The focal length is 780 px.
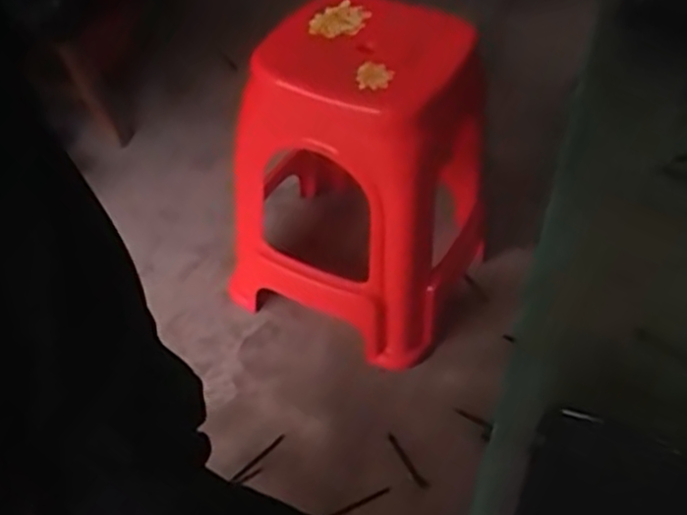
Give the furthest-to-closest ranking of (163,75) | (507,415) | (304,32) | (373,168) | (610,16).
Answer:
1. (163,75)
2. (304,32)
3. (373,168)
4. (610,16)
5. (507,415)

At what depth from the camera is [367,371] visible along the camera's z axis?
4.275ft

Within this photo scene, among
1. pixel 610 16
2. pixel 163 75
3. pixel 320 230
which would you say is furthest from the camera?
pixel 163 75

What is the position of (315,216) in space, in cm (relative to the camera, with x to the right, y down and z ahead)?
(-5.6, -8.2, 158.6)

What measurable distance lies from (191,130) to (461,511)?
123.0 centimetres

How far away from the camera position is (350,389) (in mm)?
1279

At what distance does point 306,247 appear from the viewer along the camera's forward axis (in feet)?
5.33

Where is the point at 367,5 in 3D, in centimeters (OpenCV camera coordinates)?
(3.7, -40.1, 125.7)

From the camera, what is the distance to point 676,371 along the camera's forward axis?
602 mm

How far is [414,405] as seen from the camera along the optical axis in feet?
4.18

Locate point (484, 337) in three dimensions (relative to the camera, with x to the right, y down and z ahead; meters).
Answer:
(0.246, 0.140, 1.367)

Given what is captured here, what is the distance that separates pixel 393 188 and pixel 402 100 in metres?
0.25

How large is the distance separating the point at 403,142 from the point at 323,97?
0.13 metres

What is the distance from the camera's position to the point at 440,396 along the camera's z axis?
1.28 m

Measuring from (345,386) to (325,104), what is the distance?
18.27 inches

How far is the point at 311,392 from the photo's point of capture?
1.27m

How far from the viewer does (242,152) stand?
1.25m

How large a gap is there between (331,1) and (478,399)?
0.67 meters

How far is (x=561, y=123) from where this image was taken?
1290 millimetres

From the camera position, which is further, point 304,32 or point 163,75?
point 163,75

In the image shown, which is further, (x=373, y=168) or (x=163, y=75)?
(x=163, y=75)

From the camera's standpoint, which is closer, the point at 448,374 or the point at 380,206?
the point at 380,206

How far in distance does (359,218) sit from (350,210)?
0.97 inches
